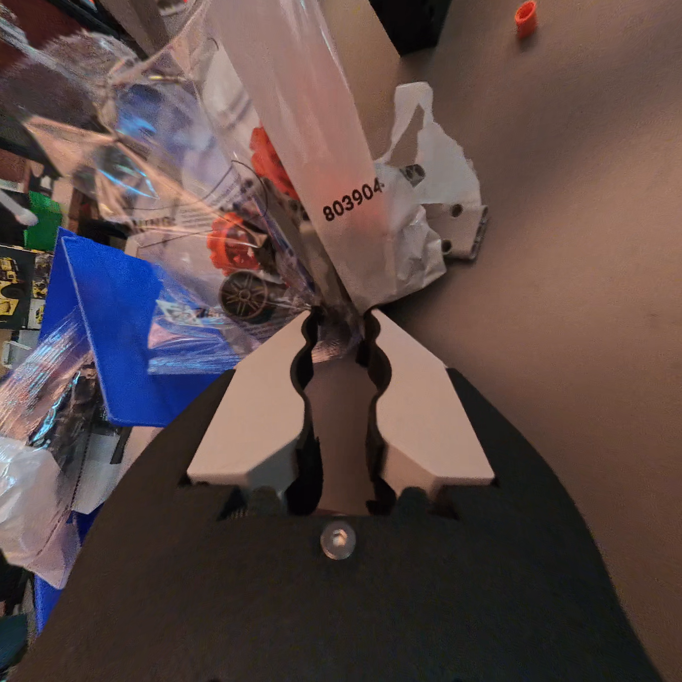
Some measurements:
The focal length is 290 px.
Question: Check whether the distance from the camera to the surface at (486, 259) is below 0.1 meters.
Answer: no

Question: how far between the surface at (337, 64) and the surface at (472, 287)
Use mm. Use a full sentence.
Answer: The Euclidean distance from the surface at (337, 64) to the surface at (472, 287) measures 97 millimeters.

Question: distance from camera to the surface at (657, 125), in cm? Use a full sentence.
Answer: The surface at (657, 125) has a depth from the camera of 9.8 centimeters.

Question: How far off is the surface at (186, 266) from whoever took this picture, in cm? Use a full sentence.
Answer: The surface at (186, 266) sits 12.7 centimeters from the camera.

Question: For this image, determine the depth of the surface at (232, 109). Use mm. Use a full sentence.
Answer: From the viewpoint of this photo, the surface at (232, 109) is 94 millimeters away.

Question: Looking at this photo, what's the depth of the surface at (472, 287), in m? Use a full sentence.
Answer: The surface at (472, 287) has a depth from the camera of 0.133 meters.

